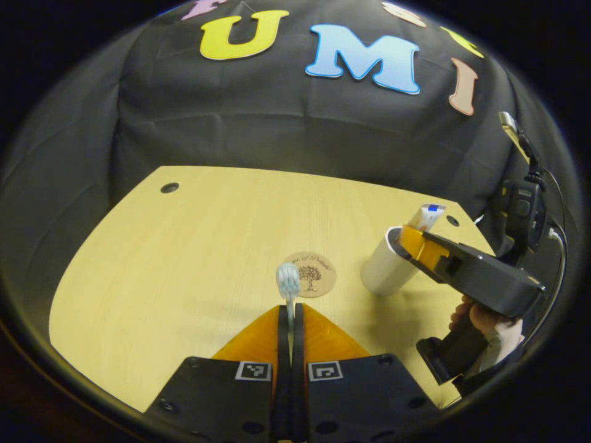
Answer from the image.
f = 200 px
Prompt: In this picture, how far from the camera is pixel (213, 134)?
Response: Its depth is about 62.5 cm.

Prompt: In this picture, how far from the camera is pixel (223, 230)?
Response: Its depth is about 41.0 cm.

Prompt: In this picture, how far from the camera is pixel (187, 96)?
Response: Its depth is about 50.8 cm.

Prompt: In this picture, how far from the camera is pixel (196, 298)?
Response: Its depth is about 27.6 cm.

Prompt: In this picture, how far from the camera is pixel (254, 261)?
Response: Its depth is about 35.7 cm.

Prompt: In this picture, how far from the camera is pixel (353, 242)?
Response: Its depth is about 42.7 cm.

